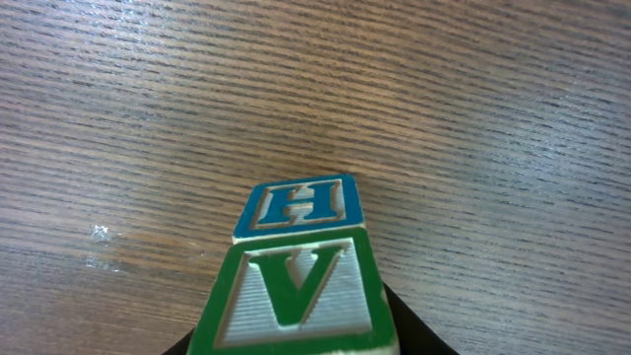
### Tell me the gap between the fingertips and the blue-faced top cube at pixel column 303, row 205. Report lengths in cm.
3.2cm

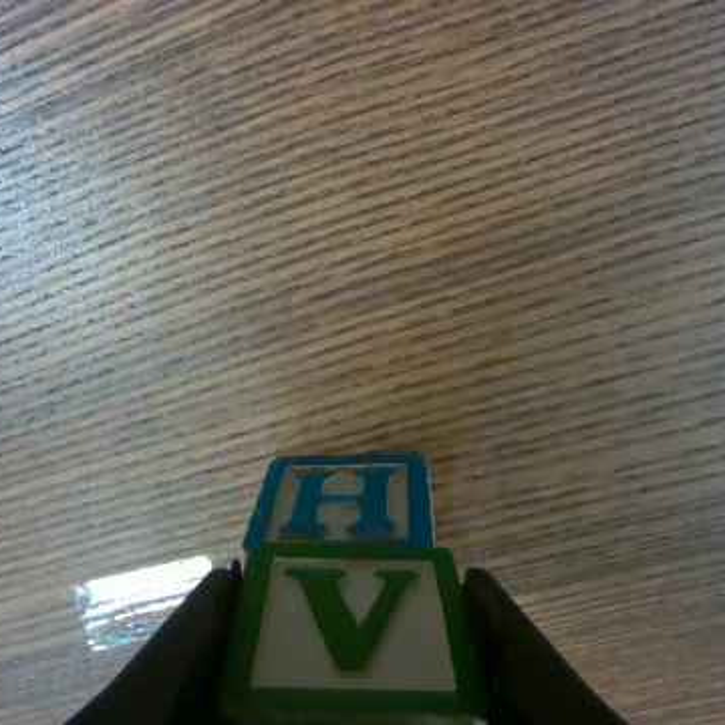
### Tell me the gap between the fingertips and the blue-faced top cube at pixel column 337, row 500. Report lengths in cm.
1.8cm

